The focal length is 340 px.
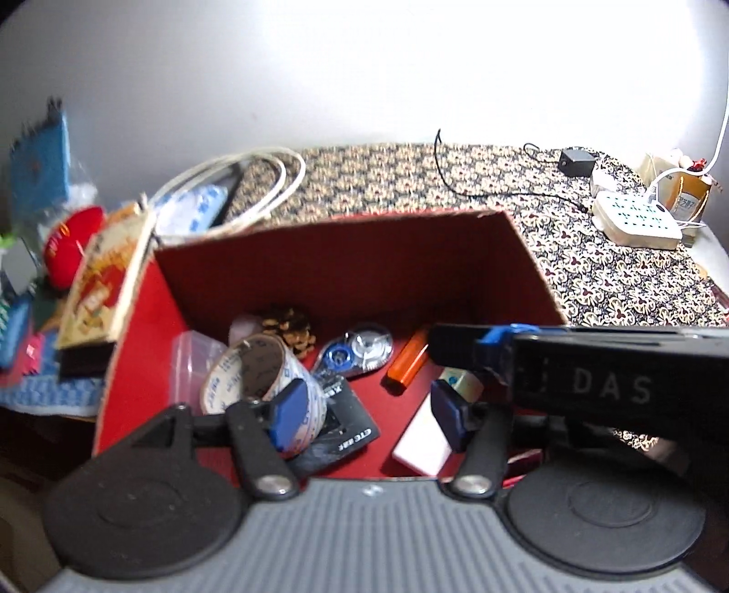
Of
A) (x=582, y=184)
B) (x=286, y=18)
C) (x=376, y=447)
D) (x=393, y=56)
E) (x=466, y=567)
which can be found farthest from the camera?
(x=582, y=184)

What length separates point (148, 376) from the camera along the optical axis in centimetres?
20.4

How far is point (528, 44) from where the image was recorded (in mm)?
405

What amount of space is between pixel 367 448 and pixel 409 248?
16.6 centimetres

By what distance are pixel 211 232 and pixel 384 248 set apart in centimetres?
26.9

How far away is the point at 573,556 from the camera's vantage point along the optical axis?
0.036m

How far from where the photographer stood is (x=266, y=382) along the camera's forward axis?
28.2cm

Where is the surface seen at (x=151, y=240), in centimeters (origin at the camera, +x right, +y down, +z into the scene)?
(-32.8, -9.1, 40.7)

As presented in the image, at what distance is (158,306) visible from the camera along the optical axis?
9.08 inches

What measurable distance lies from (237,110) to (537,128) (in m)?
0.557

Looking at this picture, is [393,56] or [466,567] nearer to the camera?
[466,567]

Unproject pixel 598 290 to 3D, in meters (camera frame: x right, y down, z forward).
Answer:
(0.273, -0.015, 0.350)

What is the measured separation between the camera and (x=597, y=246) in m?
0.394

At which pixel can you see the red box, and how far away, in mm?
(337, 268), 271 mm

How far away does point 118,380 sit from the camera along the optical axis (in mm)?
166

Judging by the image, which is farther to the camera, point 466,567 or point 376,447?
point 376,447

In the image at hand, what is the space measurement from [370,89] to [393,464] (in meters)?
0.538

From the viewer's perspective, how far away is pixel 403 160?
0.523 m
